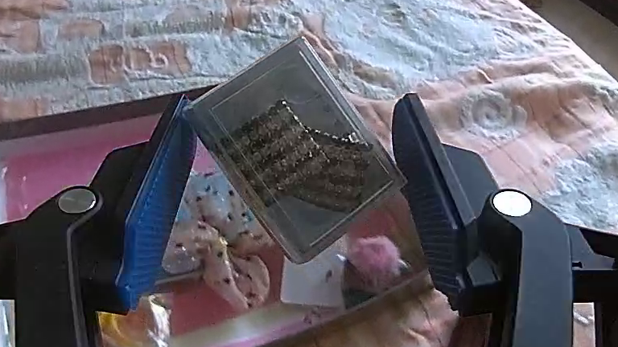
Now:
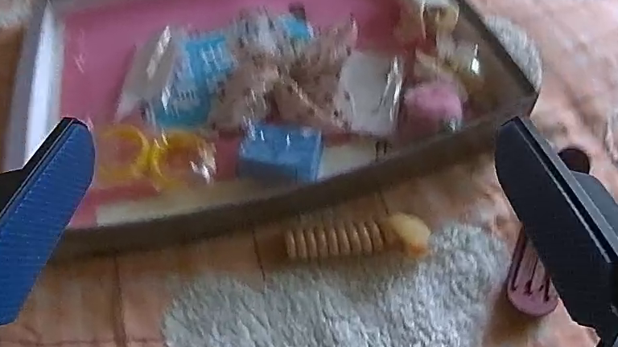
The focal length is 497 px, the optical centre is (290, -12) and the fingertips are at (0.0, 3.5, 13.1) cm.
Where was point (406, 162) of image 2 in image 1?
[339, 320]
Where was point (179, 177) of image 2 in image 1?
[135, 337]
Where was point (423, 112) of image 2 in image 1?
[353, 275]
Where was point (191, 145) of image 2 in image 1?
[145, 308]
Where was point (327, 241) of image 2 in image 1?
out of view
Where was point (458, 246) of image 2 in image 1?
out of view
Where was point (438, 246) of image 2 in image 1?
out of view
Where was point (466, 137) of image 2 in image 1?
[393, 295]
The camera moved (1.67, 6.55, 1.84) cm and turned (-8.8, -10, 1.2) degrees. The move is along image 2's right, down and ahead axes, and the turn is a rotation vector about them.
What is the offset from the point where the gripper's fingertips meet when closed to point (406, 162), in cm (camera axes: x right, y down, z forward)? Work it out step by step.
Same point in image 1: (339, 320)
Lens distortion: too large to triangulate
Estimated depth ≈ 24.4 cm
Right of the camera ≈ 6.1 cm
Down from the camera ≈ 9.1 cm
Offset = (right, down, depth) - fingertips = (6.1, 9.1, 24.4) - (0.0, 3.5, 13.1) = (6.1, 5.6, 11.3) cm
Between the fingers? no
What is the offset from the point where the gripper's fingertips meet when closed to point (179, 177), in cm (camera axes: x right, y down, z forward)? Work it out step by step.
Same point in image 1: (135, 337)
Lens distortion: too large to triangulate
Estimated depth ≈ 25.5 cm
Right of the camera ≈ -6.2 cm
Down from the camera ≈ 10.4 cm
Offset = (right, down, depth) - fingertips = (-6.2, 10.4, 25.5) - (0.0, 3.5, 13.1) = (-6.2, 6.9, 12.4) cm
Between the fingers? no
